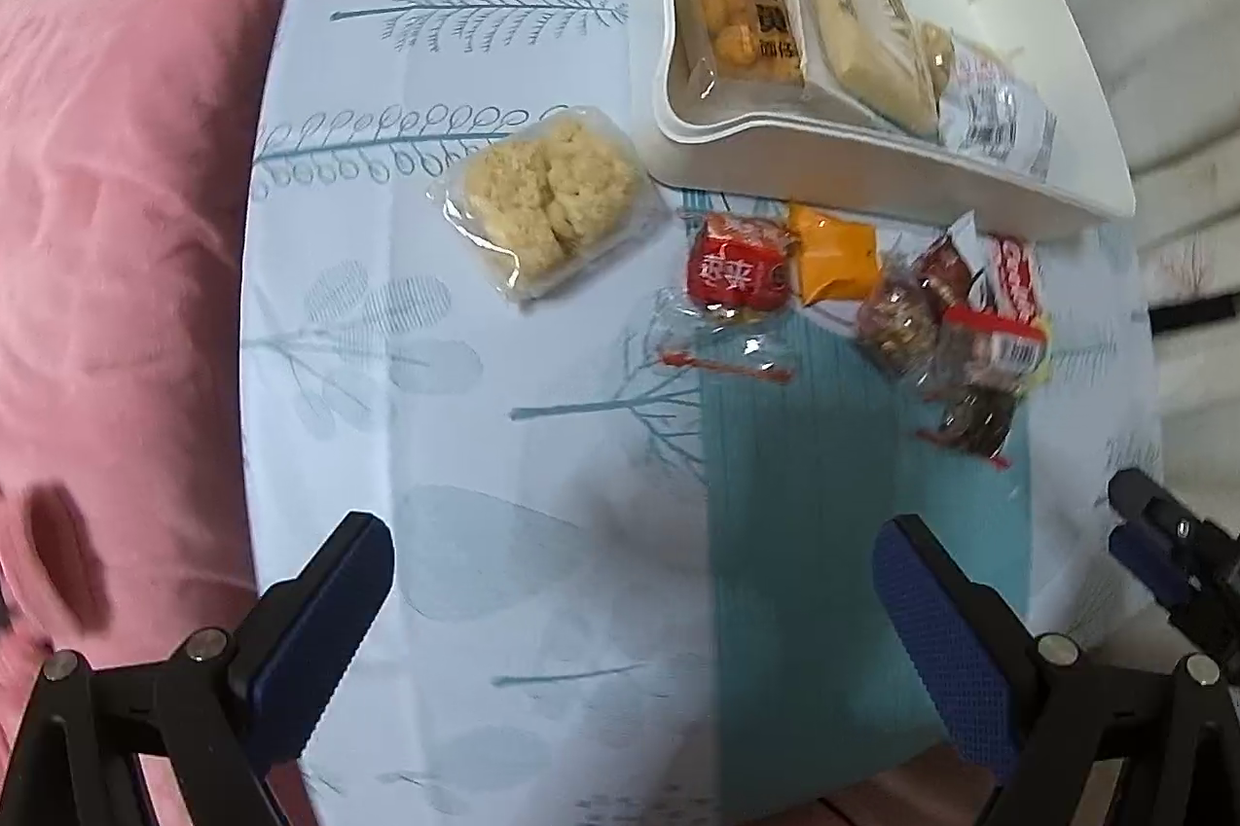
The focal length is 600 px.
The estimated width of the red packet at (738, 274) is 45 millimeters.
By my estimate, the table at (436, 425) is 241 millimeters from the camera.
Measured point to point, the orange packet at (835, 255) and the white bin at (825, 153) are 67 millimeters apart.
Looking at the orange packet at (835, 255) and the white bin, the one further back is the orange packet.
